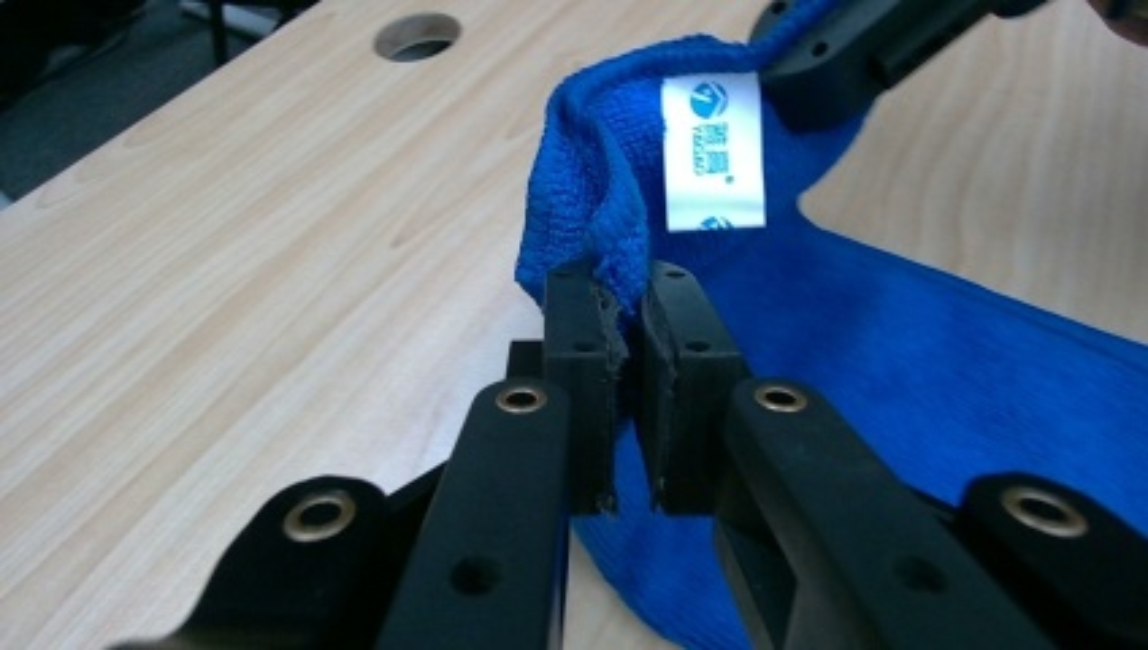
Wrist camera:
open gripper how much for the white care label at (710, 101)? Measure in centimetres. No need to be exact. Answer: Roughly 2 centimetres.
